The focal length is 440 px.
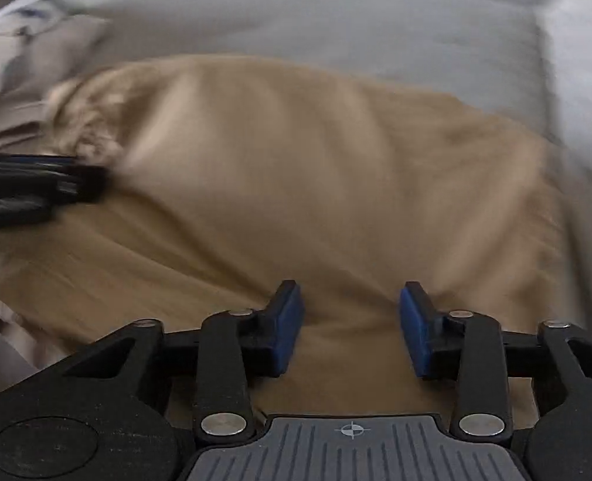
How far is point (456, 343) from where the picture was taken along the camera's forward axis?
92 millimetres

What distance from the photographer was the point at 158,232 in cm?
15.8

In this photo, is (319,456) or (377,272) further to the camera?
(377,272)

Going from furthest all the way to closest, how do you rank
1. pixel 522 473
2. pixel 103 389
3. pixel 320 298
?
pixel 320 298, pixel 103 389, pixel 522 473

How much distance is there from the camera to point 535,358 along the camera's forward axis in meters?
0.080

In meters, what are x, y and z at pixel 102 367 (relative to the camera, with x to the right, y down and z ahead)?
(-0.039, 0.025, 0.079)

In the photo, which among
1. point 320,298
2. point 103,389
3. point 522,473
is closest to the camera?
point 522,473

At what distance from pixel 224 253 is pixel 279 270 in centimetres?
2.0

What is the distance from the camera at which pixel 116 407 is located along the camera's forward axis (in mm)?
63

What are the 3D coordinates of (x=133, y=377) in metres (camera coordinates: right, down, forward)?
(-0.030, 0.025, 0.073)

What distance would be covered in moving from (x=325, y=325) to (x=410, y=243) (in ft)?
0.142

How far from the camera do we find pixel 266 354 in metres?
0.092

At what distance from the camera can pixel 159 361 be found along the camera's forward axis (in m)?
0.086

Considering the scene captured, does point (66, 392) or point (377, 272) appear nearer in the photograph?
point (66, 392)

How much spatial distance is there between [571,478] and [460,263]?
0.355 feet

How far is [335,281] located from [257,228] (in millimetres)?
33

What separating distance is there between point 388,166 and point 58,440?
0.147 m

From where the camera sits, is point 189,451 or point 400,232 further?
point 400,232

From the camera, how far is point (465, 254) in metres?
0.147

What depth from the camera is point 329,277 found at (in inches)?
5.70

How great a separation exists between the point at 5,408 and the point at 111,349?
0.092ft

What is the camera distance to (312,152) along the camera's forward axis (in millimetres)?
178

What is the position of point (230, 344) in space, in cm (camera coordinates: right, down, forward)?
(-1.4, 2.1, 8.7)
